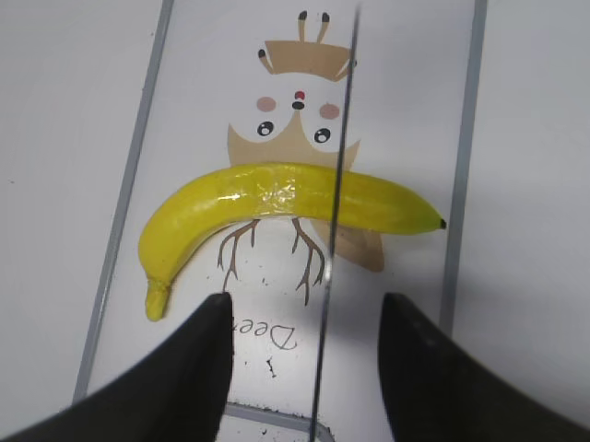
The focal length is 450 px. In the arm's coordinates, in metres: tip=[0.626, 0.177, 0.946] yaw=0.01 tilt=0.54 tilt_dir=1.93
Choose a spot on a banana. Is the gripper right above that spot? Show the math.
Banana: at (244, 192)
Where the gripper would land: (353, 298)
Gap right in the picture ≈ -0.057 m
Gap up in the picture ≈ 0.060 m
Picture right, in the arm's axes = (cos(yaw), sin(yaw)) = (cos(0.01), sin(0.01)) = (1.000, 0.010)
Picture up, in the arm's axes = (-sin(yaw), cos(yaw)) = (-0.010, 1.000)
Move = gap right × picture right + gap up × picture up = -0.057 × (1.000, 0.010) + 0.060 × (-0.010, 1.000) = (-0.058, 0.059) m
New position = tip + move = (0.626, 0.177) + (-0.058, 0.059) = (0.568, 0.236) m
Distance to move = √((-0.058)² + 0.059²) = 0.083 m
Lined up (within 0.02 m)? 0.083 ≥ 0.02, so no
